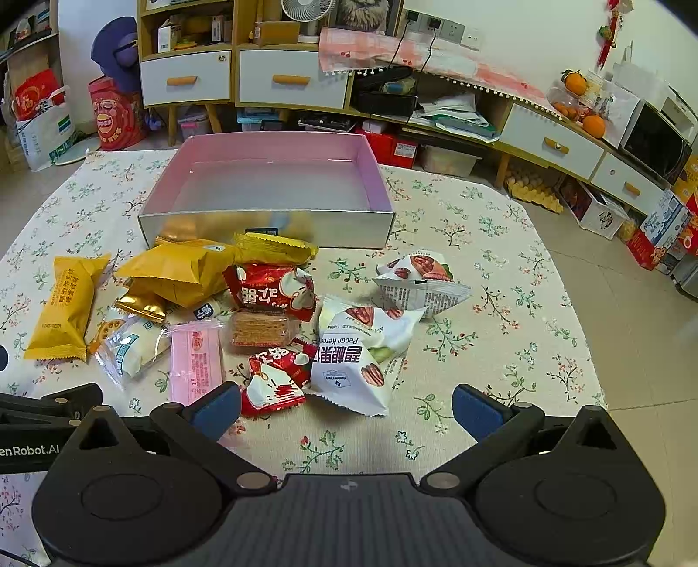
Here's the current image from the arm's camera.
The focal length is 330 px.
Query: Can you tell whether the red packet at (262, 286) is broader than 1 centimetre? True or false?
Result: true
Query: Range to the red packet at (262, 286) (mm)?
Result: 224 millimetres
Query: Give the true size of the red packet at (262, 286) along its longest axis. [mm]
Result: 71 millimetres
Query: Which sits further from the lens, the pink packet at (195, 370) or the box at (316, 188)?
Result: the box
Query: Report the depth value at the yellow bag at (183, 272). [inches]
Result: 7.4 inches
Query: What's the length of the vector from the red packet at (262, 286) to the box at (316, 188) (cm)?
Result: 20.8 centimetres
